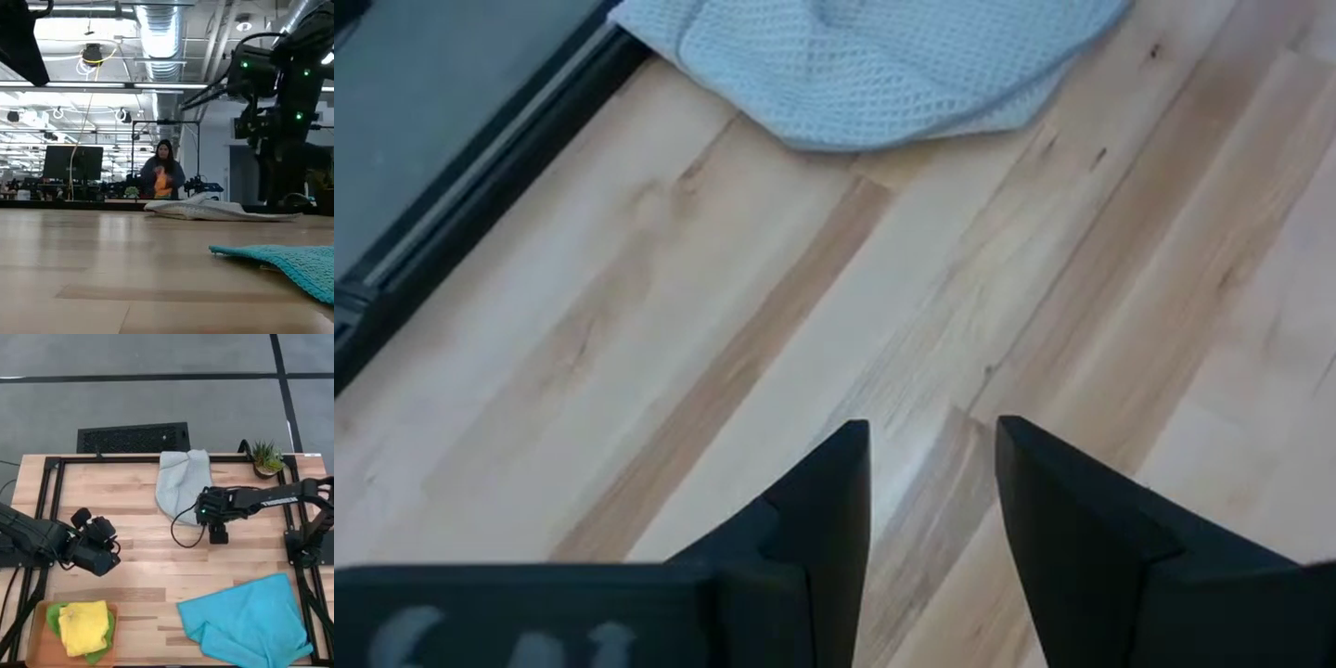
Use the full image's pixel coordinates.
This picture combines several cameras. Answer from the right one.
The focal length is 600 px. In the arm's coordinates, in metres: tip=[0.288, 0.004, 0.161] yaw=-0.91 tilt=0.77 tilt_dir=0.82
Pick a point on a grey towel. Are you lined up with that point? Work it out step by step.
Grey towel: pixel (869, 66)
Spot straight below the gripper: (961, 537)
Error right in the picture ≈ -0.038 m
Error up in the picture ≈ 0.270 m
Picture right, in the arm's axes = (cos(yaw), sin(yaw)) = (cos(-0.91), sin(-0.91)) = (0.614, -0.790)
Picture up, in the arm's axes = (-sin(yaw), cos(yaw)) = (0.790, 0.614)
Move = error right · picture right + error up · picture up = -0.038 · (0.614, -0.790) + 0.270 · (0.790, 0.614) = (0.190, 0.196) m
Goal = tip + move = (0.288, 0.004) + (0.190, 0.196) = (0.478, 0.200) m
Length of the move = √(0.190² + 0.196²) = 0.273 m
Lined up (within 0.02 m)? 0.273 ≥ 0.02, so no
